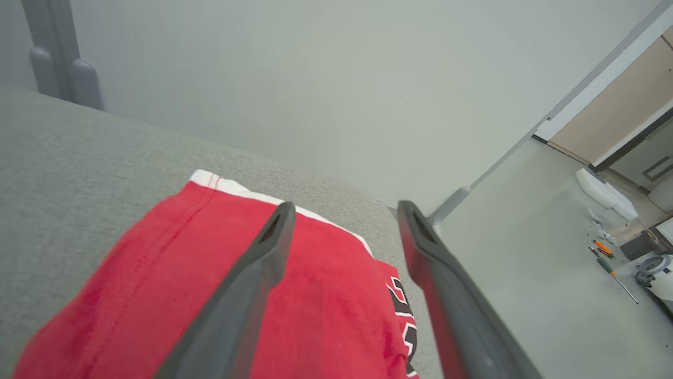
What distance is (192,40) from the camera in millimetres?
462

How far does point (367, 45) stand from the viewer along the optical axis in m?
0.49

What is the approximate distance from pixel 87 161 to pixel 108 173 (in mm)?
21

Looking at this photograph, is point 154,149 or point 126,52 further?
point 126,52

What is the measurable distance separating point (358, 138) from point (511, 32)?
36.6cm

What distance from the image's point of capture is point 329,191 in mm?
336

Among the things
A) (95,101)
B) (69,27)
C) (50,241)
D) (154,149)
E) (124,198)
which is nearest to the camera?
(50,241)

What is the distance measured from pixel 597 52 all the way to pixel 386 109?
456 mm

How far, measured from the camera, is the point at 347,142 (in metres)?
0.65

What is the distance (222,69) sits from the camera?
50.2 centimetres

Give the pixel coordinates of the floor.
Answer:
[526,252]

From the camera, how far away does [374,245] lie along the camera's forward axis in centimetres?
29.9

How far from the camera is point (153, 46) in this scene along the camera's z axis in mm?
464

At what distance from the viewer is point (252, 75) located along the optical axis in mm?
514

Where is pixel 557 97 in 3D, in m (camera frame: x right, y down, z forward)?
(0.516, -0.214, 0.587)

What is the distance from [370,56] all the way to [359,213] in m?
0.34

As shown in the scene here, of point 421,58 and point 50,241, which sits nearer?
point 50,241

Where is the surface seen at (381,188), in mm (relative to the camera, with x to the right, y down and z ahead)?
(136, -2, 767)
